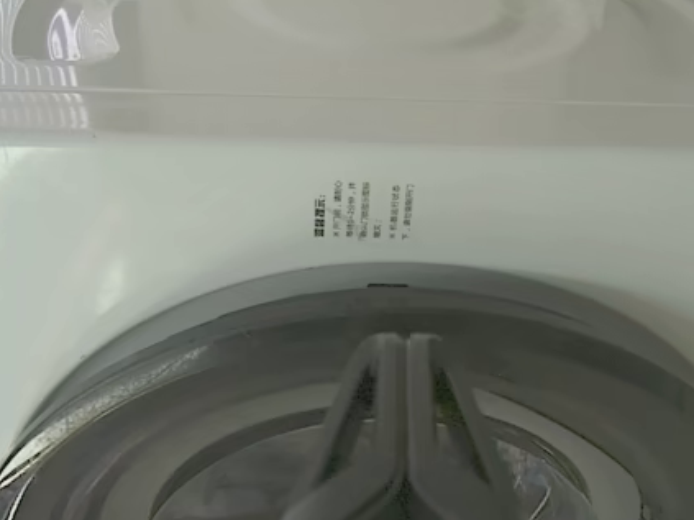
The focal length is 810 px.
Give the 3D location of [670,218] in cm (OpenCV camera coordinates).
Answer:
(14.9, -1.9, 36.4)

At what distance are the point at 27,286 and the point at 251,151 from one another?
129 millimetres

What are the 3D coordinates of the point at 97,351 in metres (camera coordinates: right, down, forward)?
(-0.123, 0.045, 0.398)

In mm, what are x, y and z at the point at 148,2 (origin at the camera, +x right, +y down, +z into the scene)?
(-122, -158, 484)

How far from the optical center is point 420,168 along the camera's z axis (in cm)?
34.8

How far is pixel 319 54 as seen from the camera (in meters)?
0.42

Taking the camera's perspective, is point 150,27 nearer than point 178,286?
No

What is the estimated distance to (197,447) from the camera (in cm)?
42.3

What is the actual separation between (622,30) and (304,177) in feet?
0.82

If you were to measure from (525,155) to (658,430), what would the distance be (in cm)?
14.8

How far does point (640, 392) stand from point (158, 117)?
0.25 meters

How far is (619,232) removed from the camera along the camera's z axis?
36.6 centimetres

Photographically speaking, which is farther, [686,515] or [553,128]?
[686,515]

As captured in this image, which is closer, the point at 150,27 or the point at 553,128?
the point at 553,128

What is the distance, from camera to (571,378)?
36.2 cm

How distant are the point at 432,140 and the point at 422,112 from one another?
0.089 ft

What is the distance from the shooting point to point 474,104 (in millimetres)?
376

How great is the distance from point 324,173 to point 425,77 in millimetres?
91

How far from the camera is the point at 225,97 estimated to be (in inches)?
14.62

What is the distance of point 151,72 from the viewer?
390 millimetres

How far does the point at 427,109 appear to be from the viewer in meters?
0.37
